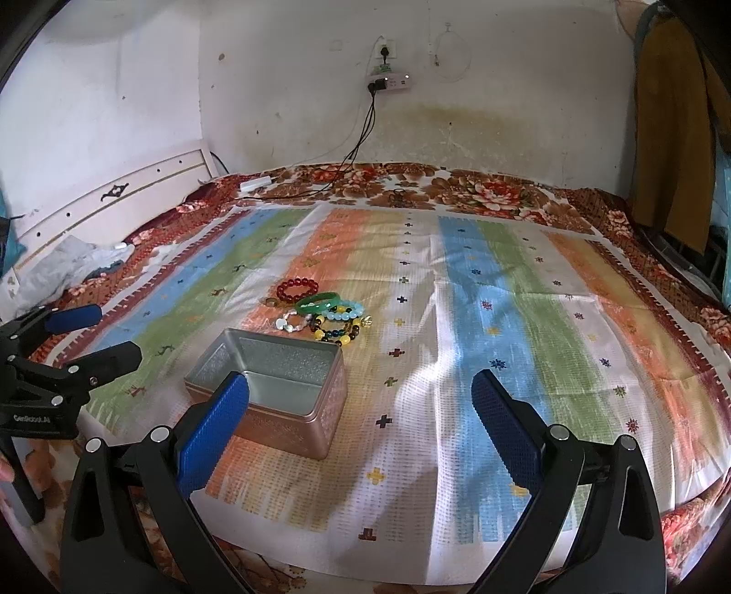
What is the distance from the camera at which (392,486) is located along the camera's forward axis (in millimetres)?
197

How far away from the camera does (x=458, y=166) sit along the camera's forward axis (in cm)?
101.7

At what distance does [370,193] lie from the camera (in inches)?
37.08

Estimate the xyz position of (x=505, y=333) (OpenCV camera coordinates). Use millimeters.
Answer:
(204, 50, 369)

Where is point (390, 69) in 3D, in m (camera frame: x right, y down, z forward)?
(0.101, -0.900, 0.823)

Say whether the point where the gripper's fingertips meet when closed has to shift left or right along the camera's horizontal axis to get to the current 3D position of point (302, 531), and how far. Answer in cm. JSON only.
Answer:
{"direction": "left", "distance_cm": 5.1}

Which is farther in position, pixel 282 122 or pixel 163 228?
pixel 282 122

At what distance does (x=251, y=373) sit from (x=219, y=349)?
58mm

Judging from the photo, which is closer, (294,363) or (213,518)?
(213,518)

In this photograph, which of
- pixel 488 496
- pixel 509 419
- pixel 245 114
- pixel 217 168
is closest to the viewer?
pixel 509 419

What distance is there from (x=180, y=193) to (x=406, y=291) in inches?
45.82

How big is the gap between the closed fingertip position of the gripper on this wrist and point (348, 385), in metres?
0.191

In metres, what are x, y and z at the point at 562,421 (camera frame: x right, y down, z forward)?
(0.224, 0.138, 0.238)

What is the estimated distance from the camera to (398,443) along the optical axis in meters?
0.227

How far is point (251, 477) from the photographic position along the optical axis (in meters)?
0.205

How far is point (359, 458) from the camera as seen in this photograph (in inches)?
8.74

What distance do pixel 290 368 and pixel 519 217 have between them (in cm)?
86.2

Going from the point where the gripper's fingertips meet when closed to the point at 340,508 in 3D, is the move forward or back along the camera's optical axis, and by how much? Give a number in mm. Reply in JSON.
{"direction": "forward", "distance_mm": 53}

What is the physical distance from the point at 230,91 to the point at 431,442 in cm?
155.1

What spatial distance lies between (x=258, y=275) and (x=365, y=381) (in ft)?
1.063

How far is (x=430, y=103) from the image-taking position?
2.930ft

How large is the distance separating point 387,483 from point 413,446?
42mm

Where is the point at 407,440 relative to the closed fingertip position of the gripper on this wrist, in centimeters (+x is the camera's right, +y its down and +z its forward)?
(3.7, 9.1, 10.0)

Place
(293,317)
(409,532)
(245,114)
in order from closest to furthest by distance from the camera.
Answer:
(409,532) < (293,317) < (245,114)

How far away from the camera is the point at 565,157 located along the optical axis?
851 mm

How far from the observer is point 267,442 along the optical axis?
0.753 ft

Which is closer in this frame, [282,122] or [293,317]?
[293,317]
